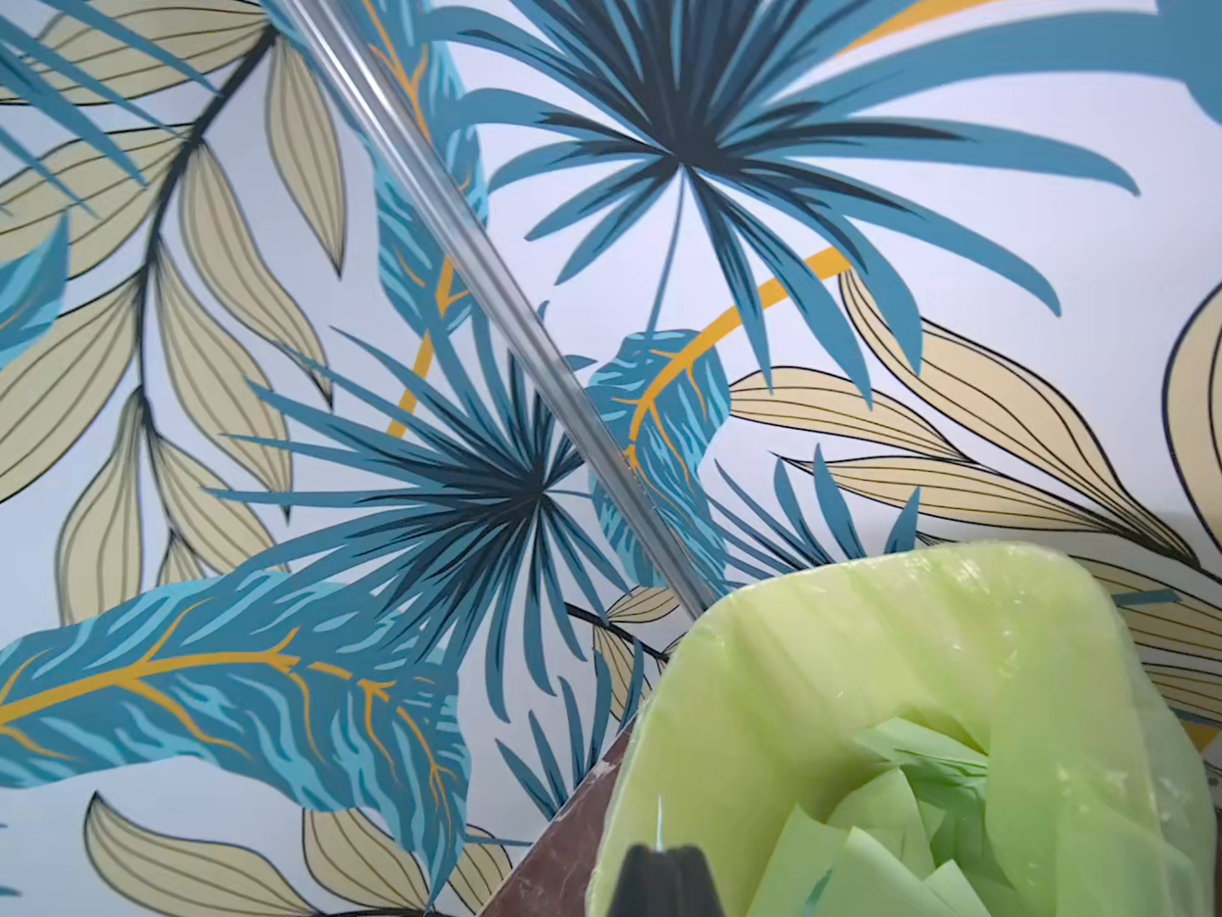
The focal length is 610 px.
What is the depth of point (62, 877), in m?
0.485
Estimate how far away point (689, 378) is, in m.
0.532
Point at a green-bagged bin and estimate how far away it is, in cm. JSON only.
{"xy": [977, 638], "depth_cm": 30.1}
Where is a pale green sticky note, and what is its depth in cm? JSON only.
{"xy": [810, 844], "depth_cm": 35.6}
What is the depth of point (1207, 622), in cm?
35.0
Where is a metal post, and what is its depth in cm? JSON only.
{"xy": [330, 35], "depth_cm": 51.3}
